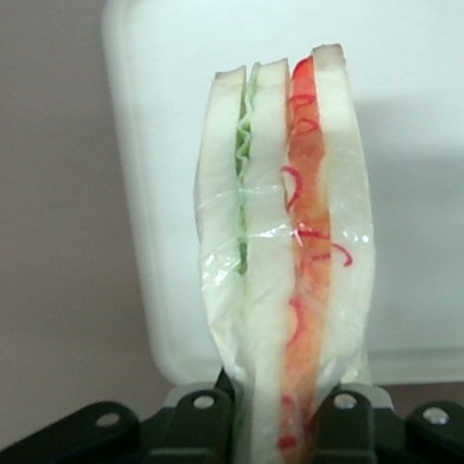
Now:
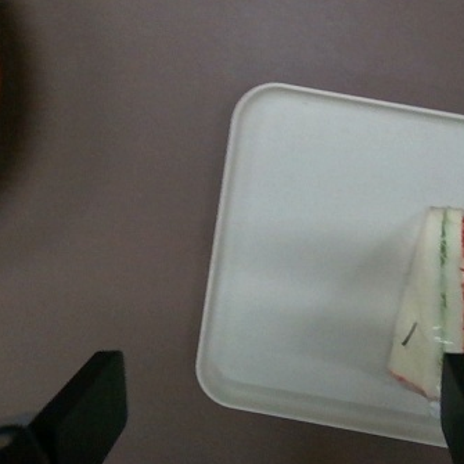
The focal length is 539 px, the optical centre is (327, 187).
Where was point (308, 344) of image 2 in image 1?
hidden
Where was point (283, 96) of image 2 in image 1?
out of view
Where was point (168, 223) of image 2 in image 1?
[74, 189]
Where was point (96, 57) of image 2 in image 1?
out of view
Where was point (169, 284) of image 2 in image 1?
[99, 262]
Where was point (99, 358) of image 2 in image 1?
on the gripper
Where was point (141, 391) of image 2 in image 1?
[107, 392]
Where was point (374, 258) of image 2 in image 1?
hidden
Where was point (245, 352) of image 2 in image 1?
hidden
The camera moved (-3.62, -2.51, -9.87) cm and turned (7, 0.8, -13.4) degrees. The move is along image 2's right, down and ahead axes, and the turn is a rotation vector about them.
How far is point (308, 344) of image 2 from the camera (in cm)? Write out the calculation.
Match in image 1: hidden, so can't triangulate
Depth ≈ 43.9 cm
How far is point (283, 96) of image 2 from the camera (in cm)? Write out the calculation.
Match in image 1: out of view, so can't triangulate
Depth ≈ 41.7 cm
